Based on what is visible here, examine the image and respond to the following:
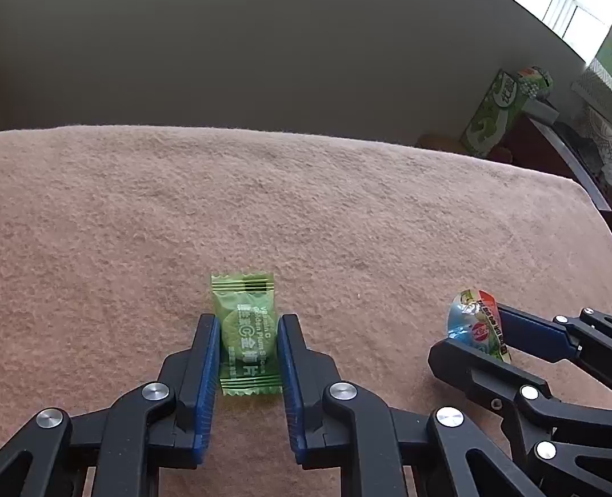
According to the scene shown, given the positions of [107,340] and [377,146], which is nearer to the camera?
[107,340]

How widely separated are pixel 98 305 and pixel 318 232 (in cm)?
10.4

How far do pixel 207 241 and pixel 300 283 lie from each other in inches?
1.73

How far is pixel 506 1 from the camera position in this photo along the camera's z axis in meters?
0.552

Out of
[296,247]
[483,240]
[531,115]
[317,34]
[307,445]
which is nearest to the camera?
[307,445]

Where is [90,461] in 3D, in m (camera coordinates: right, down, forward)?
(-0.047, 0.051, 0.059)

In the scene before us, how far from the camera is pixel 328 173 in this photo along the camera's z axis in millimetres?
200

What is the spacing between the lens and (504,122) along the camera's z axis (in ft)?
2.437

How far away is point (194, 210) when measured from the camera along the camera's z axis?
0.154 metres

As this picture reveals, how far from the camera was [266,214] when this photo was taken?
0.166m

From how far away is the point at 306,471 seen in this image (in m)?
0.104

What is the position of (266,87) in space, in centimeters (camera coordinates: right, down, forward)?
(-6.8, -30.6, 61.6)

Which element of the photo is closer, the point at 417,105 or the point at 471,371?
the point at 471,371

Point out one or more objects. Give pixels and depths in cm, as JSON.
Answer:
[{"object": "green sachet", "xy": [246, 337], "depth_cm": 11.7}, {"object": "pink blanket", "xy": [256, 208], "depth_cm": 16.6}, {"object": "white wall", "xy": [227, 43], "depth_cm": 52.0}]

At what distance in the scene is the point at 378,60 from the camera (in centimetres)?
63.1

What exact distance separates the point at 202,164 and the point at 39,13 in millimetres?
524

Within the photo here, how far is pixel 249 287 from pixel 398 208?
4.36 inches

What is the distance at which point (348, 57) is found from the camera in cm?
61.1
